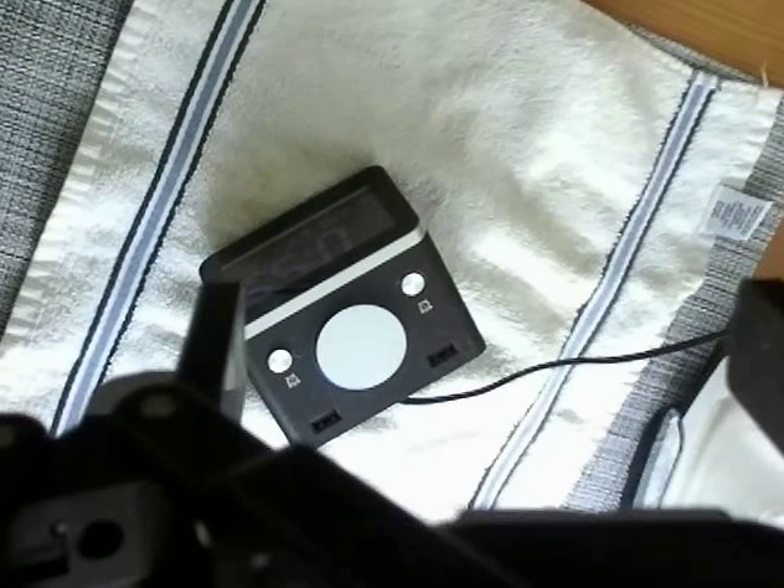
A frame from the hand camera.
distance from camera to the display? No need to be exact.
~16 in.
please estimate depth for the big round button
No need to be exact.
~16 in.
With the gripper opened to 0.9 in, will the big round button fit between the fingers?
No.
